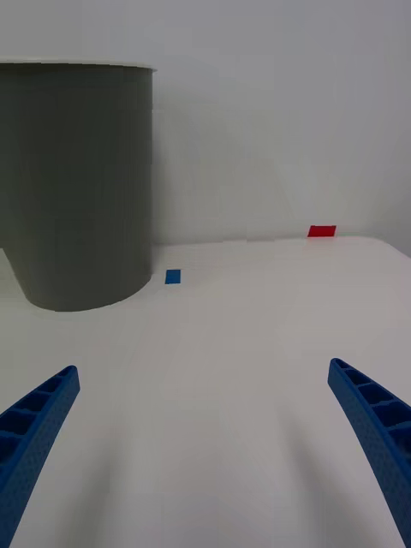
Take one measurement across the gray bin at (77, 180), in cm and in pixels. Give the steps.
True span ~ 23.0 cm
Opposite edges: (76, 64), (76, 311)
Span in the image = 311 - 64 = 247 px
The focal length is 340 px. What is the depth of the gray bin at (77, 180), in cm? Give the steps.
Depth = focal length * true span / span in the image = 340 * 23.0 / 247 = 31.7 cm
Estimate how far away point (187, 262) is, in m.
0.47
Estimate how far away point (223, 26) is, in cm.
40.6
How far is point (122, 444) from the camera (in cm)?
22.0
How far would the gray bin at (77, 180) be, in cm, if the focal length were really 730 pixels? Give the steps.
Depth = focal length * true span / span in the image = 730 * 23.0 / 247 = 68.0 cm
